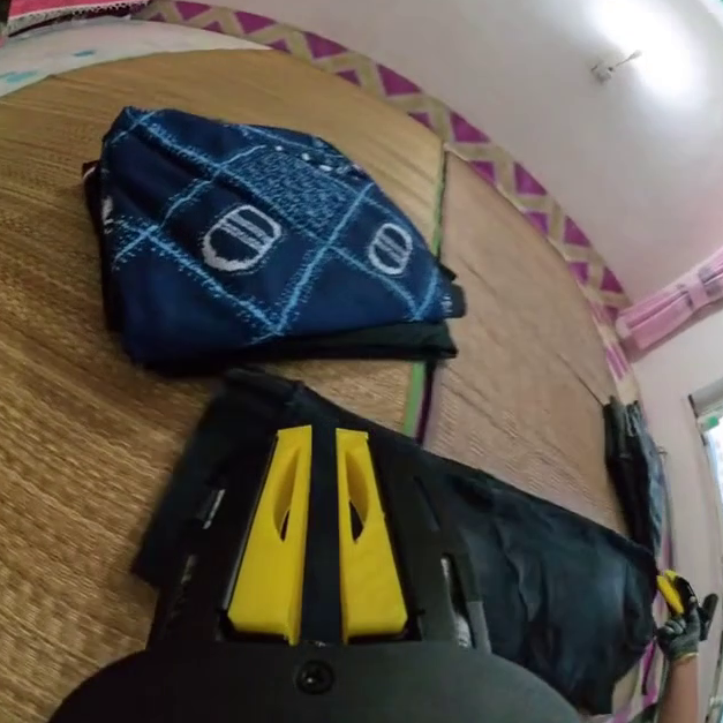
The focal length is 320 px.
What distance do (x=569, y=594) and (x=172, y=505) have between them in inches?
19.49

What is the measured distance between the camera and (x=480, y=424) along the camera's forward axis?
1.318ft

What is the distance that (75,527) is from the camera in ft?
0.40

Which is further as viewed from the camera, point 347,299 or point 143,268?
point 347,299

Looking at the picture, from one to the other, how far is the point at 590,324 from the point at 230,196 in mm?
1464

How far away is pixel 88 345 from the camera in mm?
178

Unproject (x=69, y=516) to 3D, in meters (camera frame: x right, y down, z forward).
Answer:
(-0.165, 0.079, 0.122)

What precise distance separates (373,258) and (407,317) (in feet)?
0.21

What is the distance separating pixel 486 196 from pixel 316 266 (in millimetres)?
1259

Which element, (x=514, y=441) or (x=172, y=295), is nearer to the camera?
(x=172, y=295)

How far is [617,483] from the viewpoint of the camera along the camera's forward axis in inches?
23.62

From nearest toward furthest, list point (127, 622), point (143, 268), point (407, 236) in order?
point (127, 622), point (143, 268), point (407, 236)

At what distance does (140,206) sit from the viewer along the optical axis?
0.19 m

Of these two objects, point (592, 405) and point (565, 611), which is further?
point (592, 405)

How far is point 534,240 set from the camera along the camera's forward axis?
1.34m

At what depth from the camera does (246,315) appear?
20.0cm

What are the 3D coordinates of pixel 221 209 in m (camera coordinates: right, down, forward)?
(-0.100, -0.118, 0.221)

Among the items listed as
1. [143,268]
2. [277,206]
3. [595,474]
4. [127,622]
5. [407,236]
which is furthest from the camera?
[595,474]

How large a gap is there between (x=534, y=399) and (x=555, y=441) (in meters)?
0.08

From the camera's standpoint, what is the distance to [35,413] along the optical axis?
13.7cm

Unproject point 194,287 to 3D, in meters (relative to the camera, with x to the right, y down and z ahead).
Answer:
(-0.100, -0.049, 0.183)

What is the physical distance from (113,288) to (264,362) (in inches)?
4.95

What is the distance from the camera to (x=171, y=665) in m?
0.03
